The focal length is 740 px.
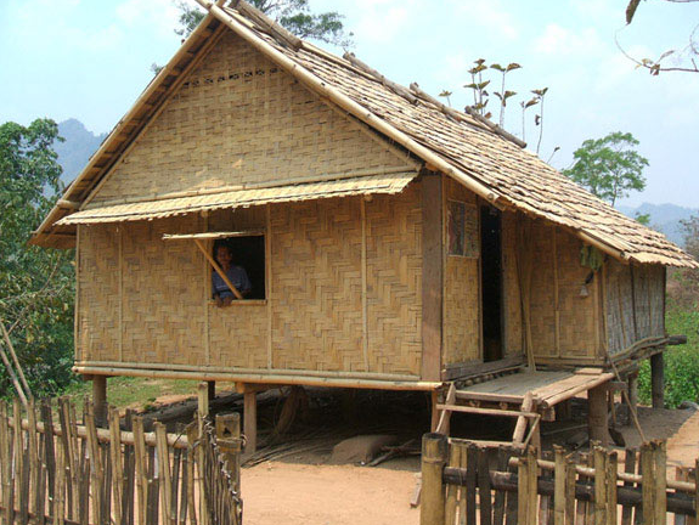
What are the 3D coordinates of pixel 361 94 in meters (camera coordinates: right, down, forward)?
(0.14, -1.91, 8.37)

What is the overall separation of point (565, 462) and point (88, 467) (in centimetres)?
271

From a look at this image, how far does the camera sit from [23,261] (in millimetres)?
15232

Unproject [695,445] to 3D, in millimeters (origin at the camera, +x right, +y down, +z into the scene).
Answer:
(4342, 2293, 9290)

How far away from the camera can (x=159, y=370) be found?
8.92 metres

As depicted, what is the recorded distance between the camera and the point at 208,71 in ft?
28.9

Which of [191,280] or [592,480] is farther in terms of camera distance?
[191,280]

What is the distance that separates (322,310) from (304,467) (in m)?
1.66

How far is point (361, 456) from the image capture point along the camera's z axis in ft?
25.6

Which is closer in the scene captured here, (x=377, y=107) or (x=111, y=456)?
(x=111, y=456)

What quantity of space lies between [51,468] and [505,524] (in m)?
2.74

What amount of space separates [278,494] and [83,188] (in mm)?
5077

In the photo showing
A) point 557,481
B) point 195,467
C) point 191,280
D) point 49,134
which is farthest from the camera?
point 49,134

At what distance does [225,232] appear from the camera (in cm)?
847

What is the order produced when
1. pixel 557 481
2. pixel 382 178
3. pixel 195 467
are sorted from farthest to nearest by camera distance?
pixel 382 178
pixel 195 467
pixel 557 481

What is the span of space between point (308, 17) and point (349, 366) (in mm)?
18230

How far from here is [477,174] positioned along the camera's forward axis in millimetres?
6877

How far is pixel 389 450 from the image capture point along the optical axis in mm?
7944

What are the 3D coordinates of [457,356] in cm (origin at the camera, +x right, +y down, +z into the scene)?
(110, 96, 752)

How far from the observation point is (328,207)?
7.87 meters

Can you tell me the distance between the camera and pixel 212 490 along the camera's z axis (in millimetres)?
3743

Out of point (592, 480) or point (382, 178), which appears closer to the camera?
point (592, 480)

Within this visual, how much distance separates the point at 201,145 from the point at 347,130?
2017mm
